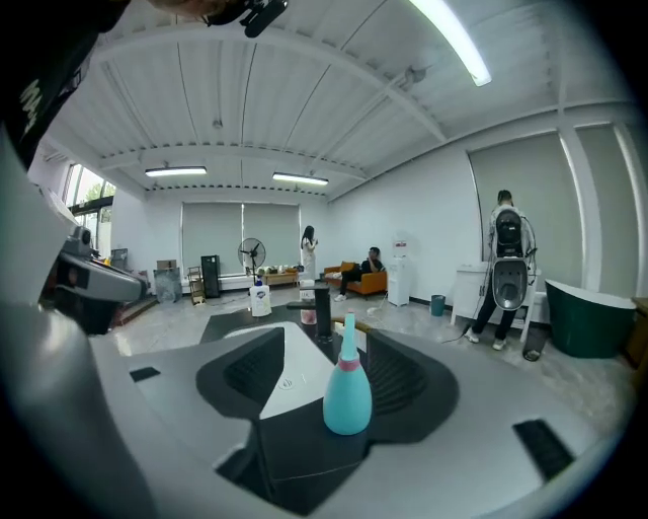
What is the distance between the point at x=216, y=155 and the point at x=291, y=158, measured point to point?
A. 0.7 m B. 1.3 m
B
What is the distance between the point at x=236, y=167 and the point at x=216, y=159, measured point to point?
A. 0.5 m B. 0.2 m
A
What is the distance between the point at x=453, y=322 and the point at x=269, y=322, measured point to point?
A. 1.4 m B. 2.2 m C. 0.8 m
B
